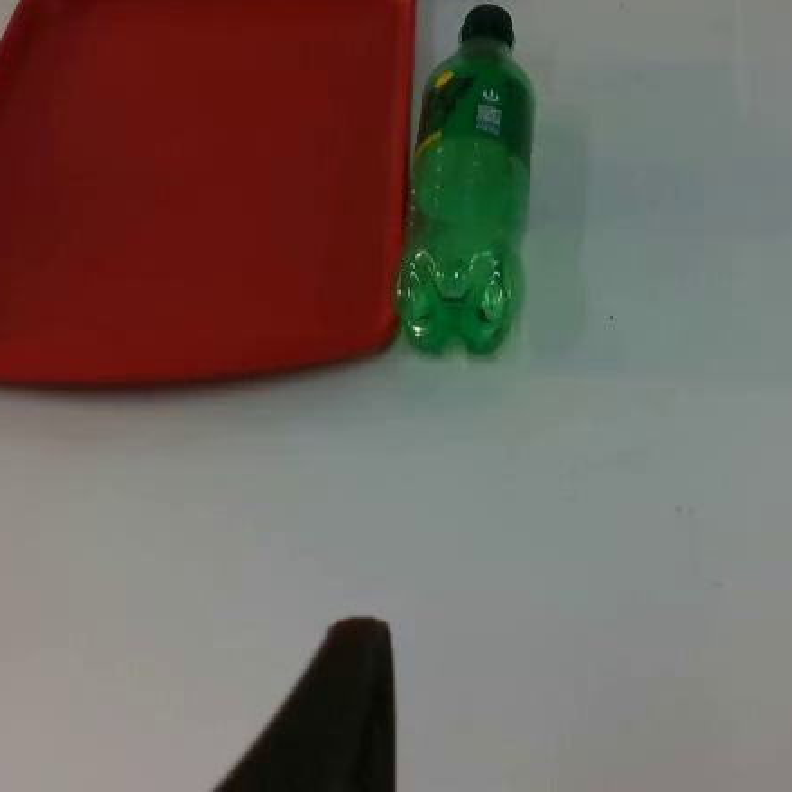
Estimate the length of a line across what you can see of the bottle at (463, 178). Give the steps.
Actual span ≈ 5.6 cm
Endpoints: (412, 175), (527, 182)
Span in pixels = √((527 − 412)² + (182 − 175)²) = 115 px
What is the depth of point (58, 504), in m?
0.475
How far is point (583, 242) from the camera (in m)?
0.562
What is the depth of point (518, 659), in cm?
41.6
